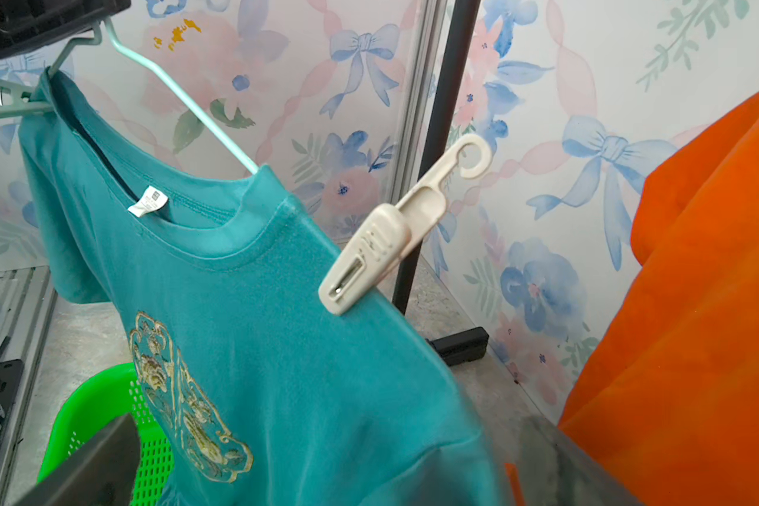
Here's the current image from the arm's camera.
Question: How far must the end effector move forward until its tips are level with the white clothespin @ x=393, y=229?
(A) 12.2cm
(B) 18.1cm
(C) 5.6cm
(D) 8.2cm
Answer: C

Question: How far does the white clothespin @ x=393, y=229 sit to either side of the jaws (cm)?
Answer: Right 1.8cm

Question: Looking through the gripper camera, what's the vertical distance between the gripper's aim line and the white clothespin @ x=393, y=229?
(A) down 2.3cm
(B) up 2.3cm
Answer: B

